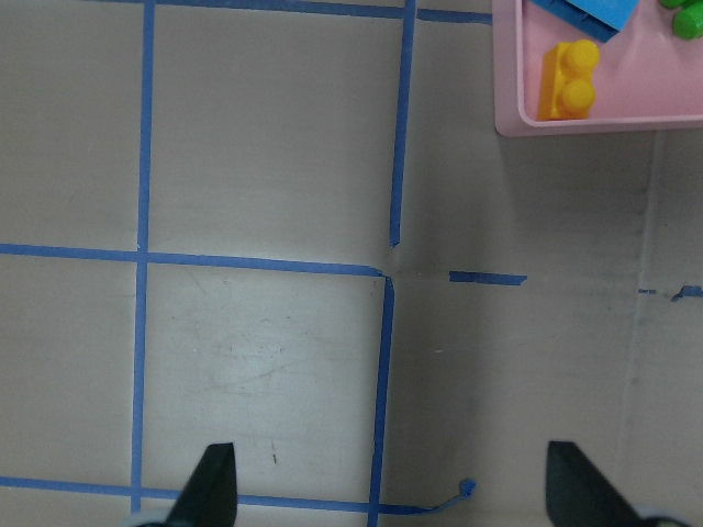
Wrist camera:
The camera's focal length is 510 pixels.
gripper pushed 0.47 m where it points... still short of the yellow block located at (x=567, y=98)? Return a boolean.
false
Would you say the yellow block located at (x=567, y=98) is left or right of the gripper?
right
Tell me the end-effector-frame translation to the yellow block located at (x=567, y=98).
0.160 m right, 0.165 m up, 0.280 m forward
